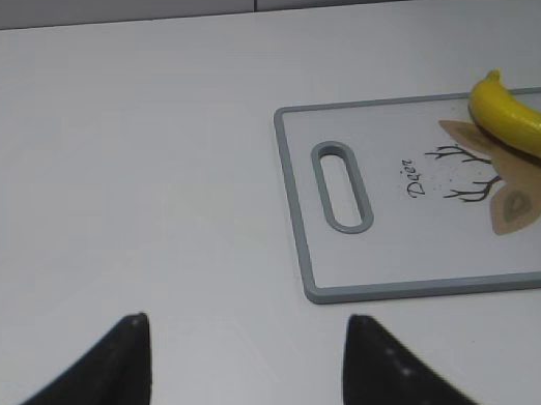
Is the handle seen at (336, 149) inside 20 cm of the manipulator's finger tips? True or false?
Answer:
false
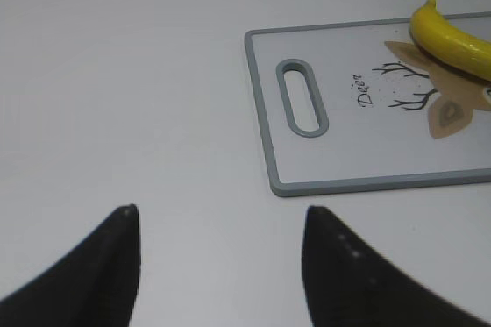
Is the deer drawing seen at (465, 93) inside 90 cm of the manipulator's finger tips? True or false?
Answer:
true
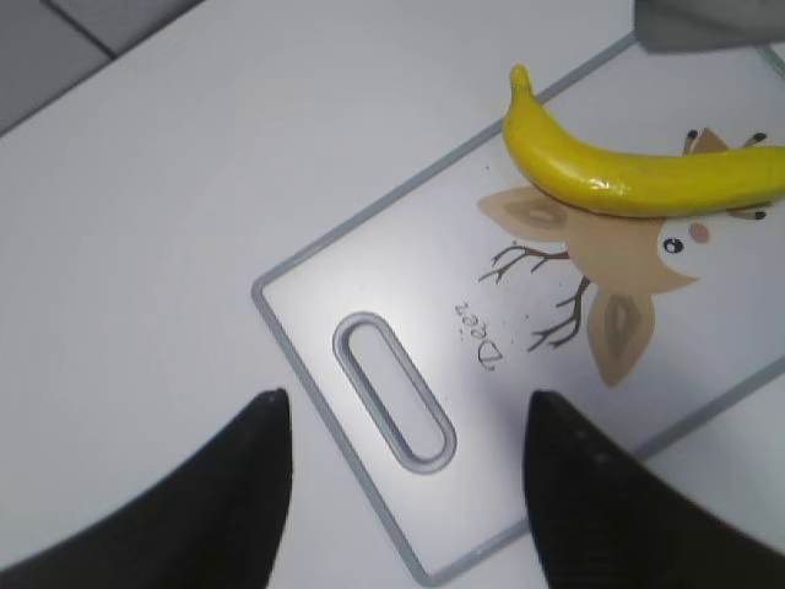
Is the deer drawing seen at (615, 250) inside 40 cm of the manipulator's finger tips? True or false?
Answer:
true
